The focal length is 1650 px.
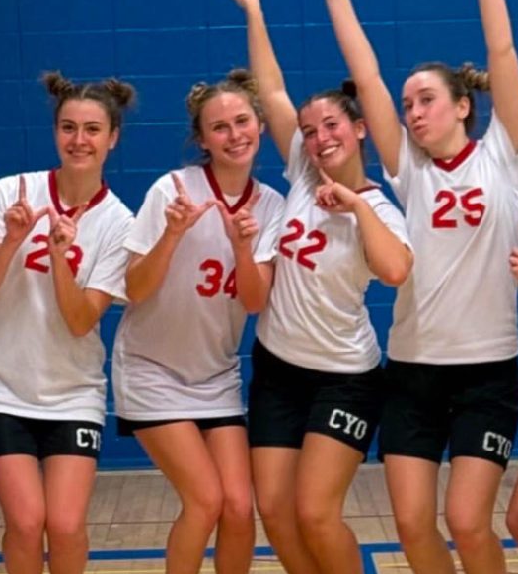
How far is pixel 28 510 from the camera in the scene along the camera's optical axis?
4.68 metres

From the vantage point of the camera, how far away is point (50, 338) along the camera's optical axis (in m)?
4.75

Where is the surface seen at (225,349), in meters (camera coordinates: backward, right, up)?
(-4.82, -0.10, -0.18)

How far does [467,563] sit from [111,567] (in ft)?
6.13

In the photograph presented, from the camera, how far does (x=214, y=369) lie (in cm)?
478

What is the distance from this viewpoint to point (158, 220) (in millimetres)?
4685

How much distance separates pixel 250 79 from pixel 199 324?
29.8 inches

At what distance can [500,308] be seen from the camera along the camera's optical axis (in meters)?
4.61

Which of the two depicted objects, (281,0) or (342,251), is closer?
(342,251)

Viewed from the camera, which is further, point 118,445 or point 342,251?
point 118,445

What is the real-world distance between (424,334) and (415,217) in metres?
0.34

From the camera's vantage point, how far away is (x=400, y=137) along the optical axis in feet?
15.7

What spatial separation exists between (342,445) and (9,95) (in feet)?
12.4

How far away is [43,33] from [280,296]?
11.6 feet

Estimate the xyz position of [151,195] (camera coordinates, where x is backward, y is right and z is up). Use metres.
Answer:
(-4.70, -0.31, 0.26)

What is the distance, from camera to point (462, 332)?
458cm

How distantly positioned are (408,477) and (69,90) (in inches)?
58.9

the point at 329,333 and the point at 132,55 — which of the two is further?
the point at 132,55

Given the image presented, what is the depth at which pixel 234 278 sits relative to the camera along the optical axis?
4750 millimetres

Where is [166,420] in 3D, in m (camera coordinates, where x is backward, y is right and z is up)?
(-4.73, -0.26, -0.38)

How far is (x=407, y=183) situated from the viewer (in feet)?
15.6
